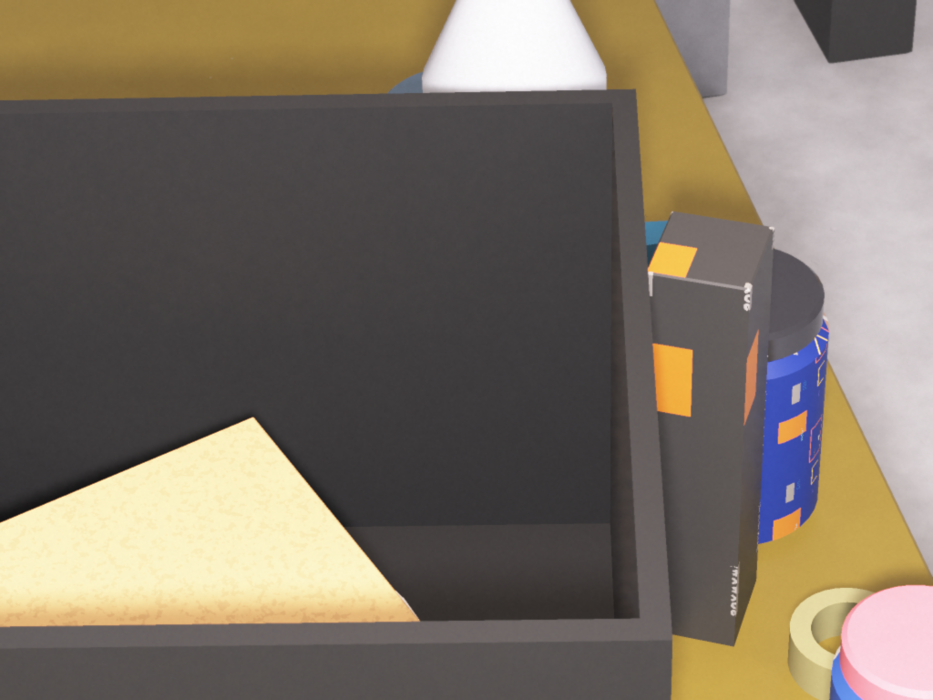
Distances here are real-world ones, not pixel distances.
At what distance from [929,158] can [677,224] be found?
1.532 meters

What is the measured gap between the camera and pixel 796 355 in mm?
1105

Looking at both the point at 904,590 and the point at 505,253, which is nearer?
the point at 904,590

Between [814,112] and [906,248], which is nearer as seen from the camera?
[906,248]

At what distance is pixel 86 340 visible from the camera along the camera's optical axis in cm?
111.4

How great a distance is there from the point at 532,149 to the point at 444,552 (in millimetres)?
201

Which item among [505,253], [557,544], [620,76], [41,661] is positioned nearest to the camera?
[41,661]

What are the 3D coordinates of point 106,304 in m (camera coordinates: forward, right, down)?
(1.102, -0.146, -0.018)

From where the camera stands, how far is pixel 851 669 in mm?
973

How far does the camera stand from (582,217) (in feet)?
3.517

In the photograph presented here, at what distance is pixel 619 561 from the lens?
3.413 ft

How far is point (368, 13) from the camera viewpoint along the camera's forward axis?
1.513 metres

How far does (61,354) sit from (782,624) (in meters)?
0.319

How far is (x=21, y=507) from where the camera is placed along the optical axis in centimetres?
117.2

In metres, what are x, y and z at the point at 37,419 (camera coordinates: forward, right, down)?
(1.141, -0.180, 0.029)

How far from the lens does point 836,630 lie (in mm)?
1118

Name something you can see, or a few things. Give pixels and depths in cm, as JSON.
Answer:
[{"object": "box", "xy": [711, 413], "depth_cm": 104.3}]

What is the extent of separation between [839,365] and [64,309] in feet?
4.184
